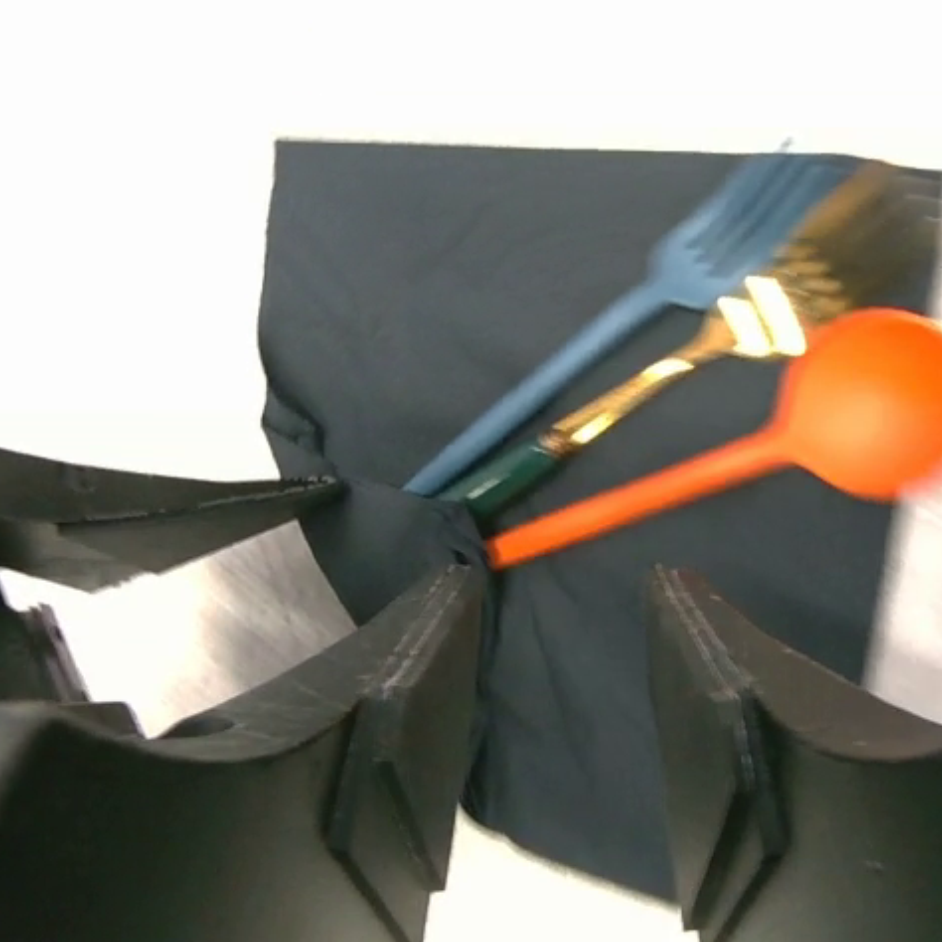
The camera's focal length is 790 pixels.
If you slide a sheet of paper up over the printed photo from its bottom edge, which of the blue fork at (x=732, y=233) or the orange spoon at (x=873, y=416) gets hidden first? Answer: the orange spoon
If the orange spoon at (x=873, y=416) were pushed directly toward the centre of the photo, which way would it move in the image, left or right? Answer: left
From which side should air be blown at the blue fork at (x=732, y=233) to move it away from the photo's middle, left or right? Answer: left
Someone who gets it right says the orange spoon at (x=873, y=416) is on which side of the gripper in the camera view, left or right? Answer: right
